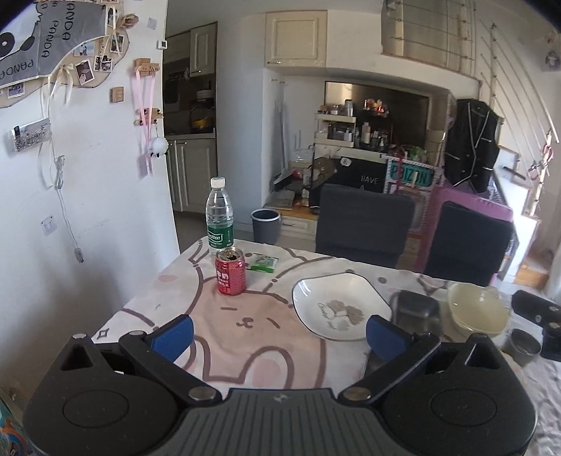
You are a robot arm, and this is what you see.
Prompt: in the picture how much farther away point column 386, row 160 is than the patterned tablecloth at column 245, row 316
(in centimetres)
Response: 130.4 centimetres

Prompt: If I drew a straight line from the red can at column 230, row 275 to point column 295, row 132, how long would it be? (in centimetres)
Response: 221.9 centimetres

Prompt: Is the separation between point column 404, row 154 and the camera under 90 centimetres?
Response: no

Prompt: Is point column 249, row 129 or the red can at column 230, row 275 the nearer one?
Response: the red can at column 230, row 275

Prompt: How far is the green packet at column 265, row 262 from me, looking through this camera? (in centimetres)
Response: 69.7 centimetres

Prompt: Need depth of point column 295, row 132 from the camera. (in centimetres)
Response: 236.7 centimetres

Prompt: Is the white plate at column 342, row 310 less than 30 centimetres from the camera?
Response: no

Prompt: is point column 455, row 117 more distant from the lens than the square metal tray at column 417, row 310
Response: yes

